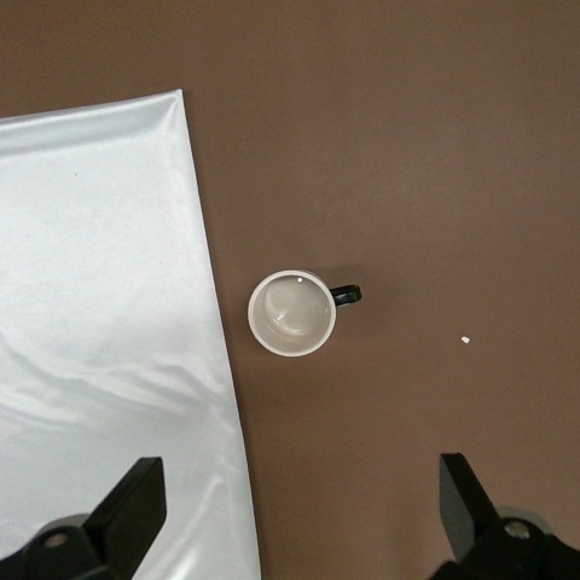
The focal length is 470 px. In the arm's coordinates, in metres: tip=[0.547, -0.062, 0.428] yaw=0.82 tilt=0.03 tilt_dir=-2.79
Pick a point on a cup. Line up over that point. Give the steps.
Cup: pixel (291, 307)
Spot straight below the gripper: (330, 314)
Error right in the picture ≈ -0.051 m
Error up in the picture ≈ -0.002 m
Picture right, in the arm's axes = (cos(yaw), sin(yaw)) = (cos(0.82), sin(0.82)) = (0.682, 0.731)
Picture up, in the arm's axes = (-sin(yaw), cos(yaw)) = (-0.731, 0.682)
Move = error right × picture right + error up × picture up = -0.051 × (0.682, 0.731) + (-0.002) × (-0.731, 0.682) = (-0.033, -0.039) m
Goal = tip + move = (0.547, -0.062) + (-0.033, -0.039) = (0.514, -0.101) m
Distance to move = √((-0.033)² + (-0.039)²) = 0.051 m
Lined up already (within 0.02 m)? 0.051 ≥ 0.02, so no
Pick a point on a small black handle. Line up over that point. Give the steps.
Small black handle: pixel (346, 295)
Spot straight below the gripper: (330, 314)
Error right in the picture ≈ 0.017 m
Error up in the picture ≈ 0.019 m
Picture right, in the arm's axes = (cos(yaw), sin(yaw)) = (cos(0.82), sin(0.82)) = (0.682, 0.731)
Picture up, in the arm's axes = (-sin(yaw), cos(yaw)) = (-0.731, 0.682)
Move = error right × picture right + error up × picture up = 0.017 × (0.682, 0.731) + 0.019 × (-0.731, 0.682) = (-0.002, 0.025) m
Goal = tip + move = (0.547, -0.062) + (-0.002, 0.025) = (0.545, -0.037) m
Distance to move = √((-0.002)² + 0.025²) = 0.025 m
Lined up already (within 0.02 m)? 0.025 ≥ 0.02, so no
